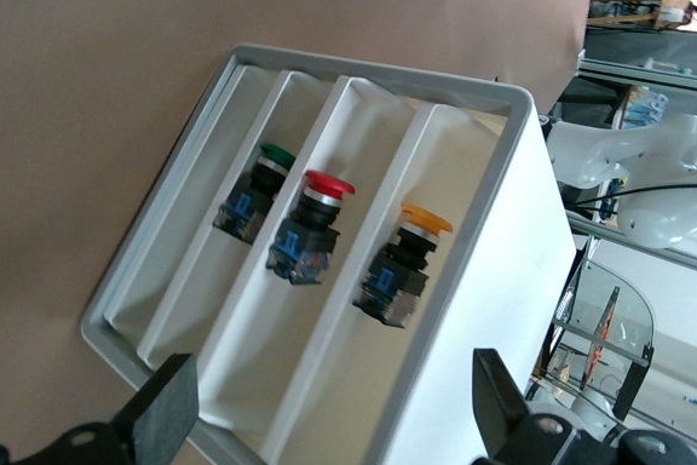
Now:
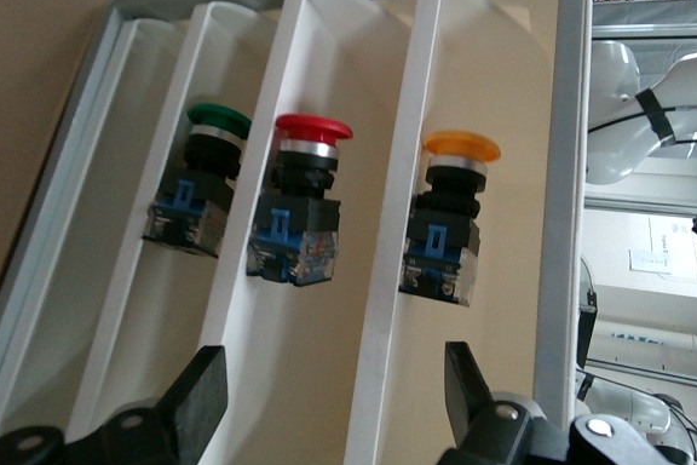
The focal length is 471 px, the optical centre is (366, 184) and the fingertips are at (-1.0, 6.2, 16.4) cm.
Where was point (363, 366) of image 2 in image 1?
[311, 345]
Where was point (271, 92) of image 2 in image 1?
[308, 150]
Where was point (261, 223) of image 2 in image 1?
[282, 237]
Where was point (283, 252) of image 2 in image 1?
[288, 260]
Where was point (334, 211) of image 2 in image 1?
[332, 239]
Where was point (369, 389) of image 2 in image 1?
[310, 360]
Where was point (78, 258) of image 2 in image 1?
[175, 223]
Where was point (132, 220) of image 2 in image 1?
[209, 210]
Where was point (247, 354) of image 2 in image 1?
[256, 315]
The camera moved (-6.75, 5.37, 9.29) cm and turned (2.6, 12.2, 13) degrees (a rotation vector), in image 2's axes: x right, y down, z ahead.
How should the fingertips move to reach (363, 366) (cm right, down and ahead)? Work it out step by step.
In image 1: (311, 345)
Lens distortion: small
Without the rotation = (311, 345) rotated by (-2.6, -12.2, -13) degrees = (248, 397)
Shift in x = 248 - 363 = -115 px
Pixels from centre = 248 - 366 = -118 px
Depth = (focal length × move right - pixels from centre × move ahead) / shift = (471 × (-6.75) - (-118) × 9.29) / (-115) = (-3179.25 - (-1096.22)) / (-115) = -2083.03 / (-115) = 18.1 cm
Right of the camera = (x - centre x) × depth / focal length = (363 - 366) × 18.1 / 471 = -0.1 cm
Down from the camera = (y - centre y) × depth / focal length = (366 - 184) × 18.1 / 471 = 7.0 cm
Offset = (right, down, depth) - fingertips = (-0.1, 7.0, 18.1) - (-1.0, 6.2, 16.4) = (0.9, 0.8, 1.7) cm
If I closed now, would that point be between the fingertips? no
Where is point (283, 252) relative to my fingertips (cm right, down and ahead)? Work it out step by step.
In image 1: (288, 260)
Lens distortion: small
Without the rotation = (288, 260) rotated by (-2.6, -12.2, -13) degrees = (203, 316)
Shift in x = 203 - 283 = -80 px
Pixels from centre = 203 - 366 = -163 px
Depth = (focal length × move right - pixels from centre × move ahead) / shift = (471 × (-6.75) - (-163) × 9.29) / (-80) = (-3179.25 - (-1514.27)) / (-80) = -1664.98 / (-80) = 20.8 cm
Right of the camera = (x - centre x) × depth / focal length = (283 - 366) × 20.8 / 471 = -3.7 cm
Down from the camera = (y - centre y) × depth / focal length = (252 - 184) × 20.8 / 471 = 3.0 cm
Offset = (right, down, depth) - fingertips = (-3.7, 3.0, 20.8) - (-1.0, 6.2, 16.4) = (-2.7, -3.2, 4.4) cm
If I closed now, would that point be between the fingertips? no
